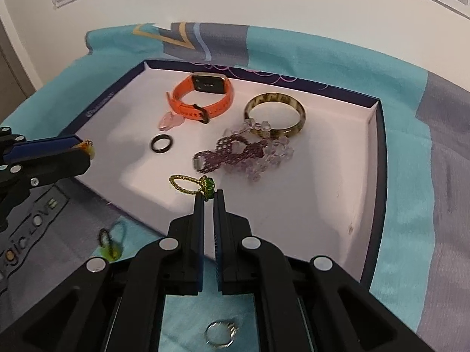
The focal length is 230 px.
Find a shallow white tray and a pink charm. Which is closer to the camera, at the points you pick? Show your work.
Shallow white tray: pixel (326, 202), depth: about 15.4 cm
Pink charm: pixel (170, 120), depth: about 23.6 cm
Comparison: 15.4 < 23.6
Closer: shallow white tray
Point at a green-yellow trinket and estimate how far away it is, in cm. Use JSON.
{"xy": [110, 243], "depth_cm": 15.6}
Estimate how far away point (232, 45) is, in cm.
31.5
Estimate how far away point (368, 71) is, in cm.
22.5
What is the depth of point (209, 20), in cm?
33.0
